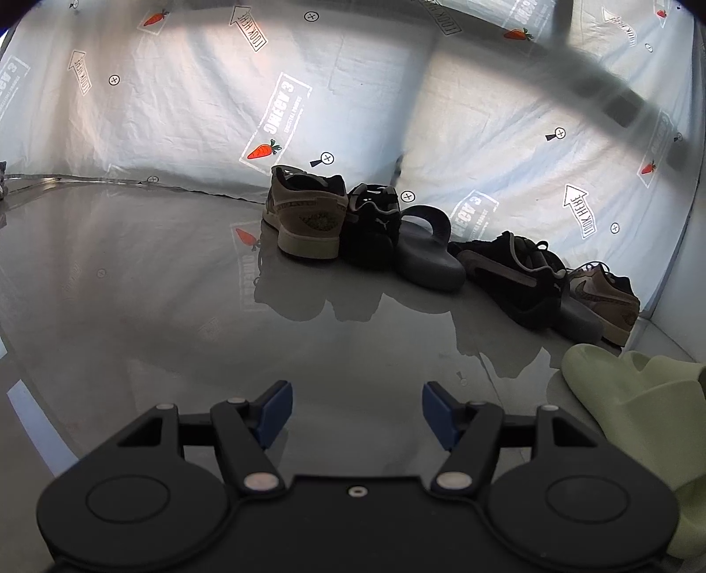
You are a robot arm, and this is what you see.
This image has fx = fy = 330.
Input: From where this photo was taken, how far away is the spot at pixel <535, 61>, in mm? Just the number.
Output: 470
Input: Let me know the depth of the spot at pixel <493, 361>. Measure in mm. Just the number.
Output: 276
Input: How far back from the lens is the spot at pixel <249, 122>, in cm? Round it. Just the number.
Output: 59
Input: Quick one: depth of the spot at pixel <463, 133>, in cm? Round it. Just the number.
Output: 56
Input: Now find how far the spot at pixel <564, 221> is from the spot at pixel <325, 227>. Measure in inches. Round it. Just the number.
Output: 23
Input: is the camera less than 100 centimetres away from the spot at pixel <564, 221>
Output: yep
